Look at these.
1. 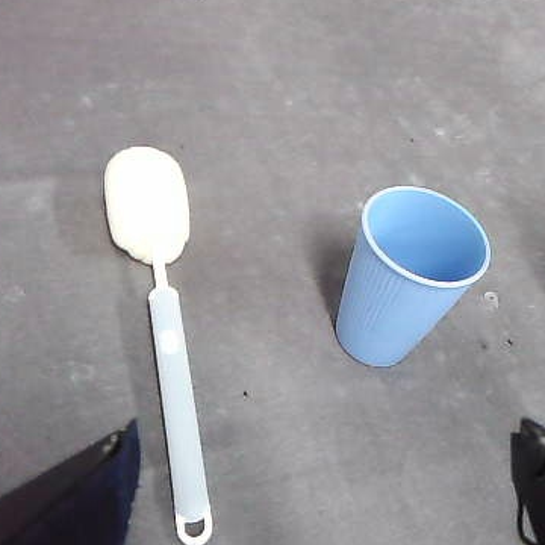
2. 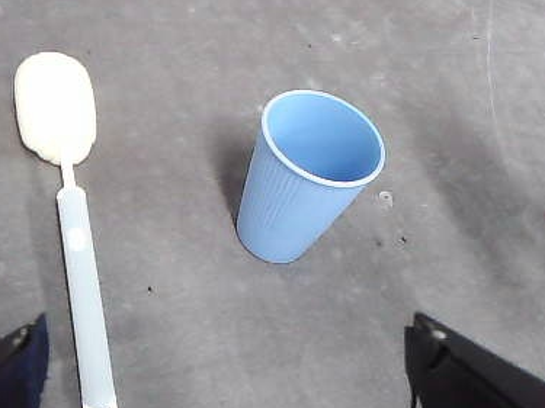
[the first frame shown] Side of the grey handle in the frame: left.
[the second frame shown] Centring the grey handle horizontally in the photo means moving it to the right.
